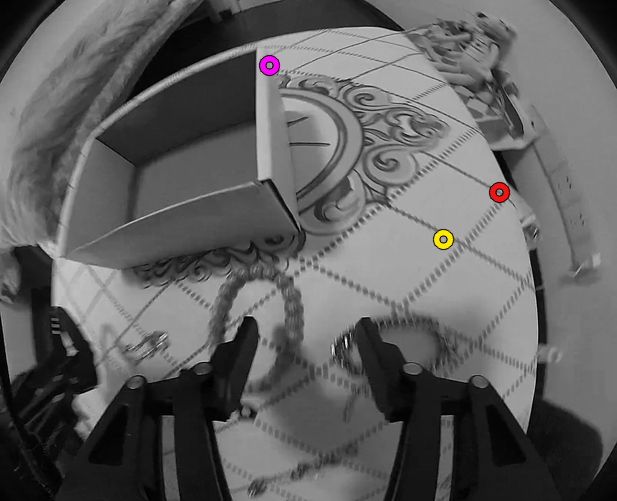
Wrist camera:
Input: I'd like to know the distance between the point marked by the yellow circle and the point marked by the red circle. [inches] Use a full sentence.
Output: The vector from the point marked by the yellow circle to the point marked by the red circle has a length of 2.9 inches.
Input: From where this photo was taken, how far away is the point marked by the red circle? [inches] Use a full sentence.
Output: The point marked by the red circle is at a depth of 5.3 inches.
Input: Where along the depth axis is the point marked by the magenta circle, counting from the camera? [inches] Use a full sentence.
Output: The point marked by the magenta circle has a depth from the camera of 4.5 inches.
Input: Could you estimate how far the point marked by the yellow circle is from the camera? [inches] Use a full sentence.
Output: The point marked by the yellow circle lies at roughly 5.4 inches from the camera.
